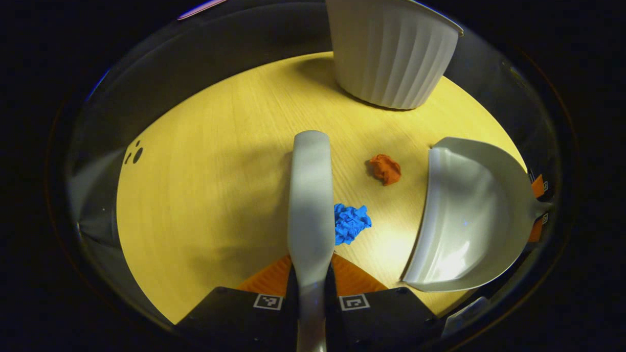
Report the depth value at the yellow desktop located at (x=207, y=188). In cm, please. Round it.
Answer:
22 centimetres
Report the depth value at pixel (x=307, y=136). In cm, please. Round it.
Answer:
15 centimetres
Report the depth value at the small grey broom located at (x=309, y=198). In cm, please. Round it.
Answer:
12 centimetres
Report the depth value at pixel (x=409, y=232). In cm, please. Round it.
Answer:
18 centimetres
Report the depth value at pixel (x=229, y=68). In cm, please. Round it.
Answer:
29 centimetres
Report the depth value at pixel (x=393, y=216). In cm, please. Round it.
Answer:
19 centimetres
